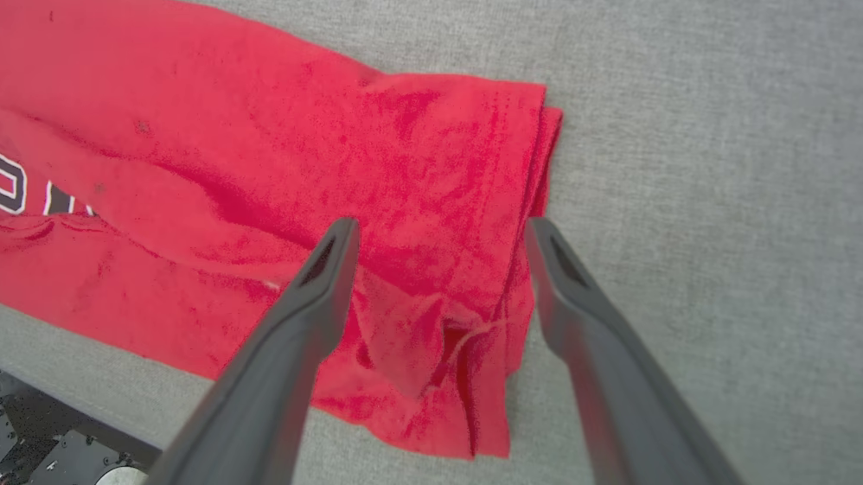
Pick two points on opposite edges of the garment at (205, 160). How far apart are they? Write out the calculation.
Physical size ≈ 14.4 cm
Edges: (159, 360), (239, 18)
Size in pixels = √((239 - 159)² + (360 - 18)²) = 351 px
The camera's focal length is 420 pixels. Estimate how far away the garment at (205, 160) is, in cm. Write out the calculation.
Distance from the camera = focal length · physical size / size in pixels = 420 · 14.4 / 351 = 17.2 cm
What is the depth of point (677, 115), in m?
0.145
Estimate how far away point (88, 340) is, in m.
0.187
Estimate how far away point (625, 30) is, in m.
0.153
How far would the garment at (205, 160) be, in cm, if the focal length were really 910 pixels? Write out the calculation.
Distance from the camera = focal length · physical size / size in pixels = 910 · 14.4 / 351 = 37.3 cm
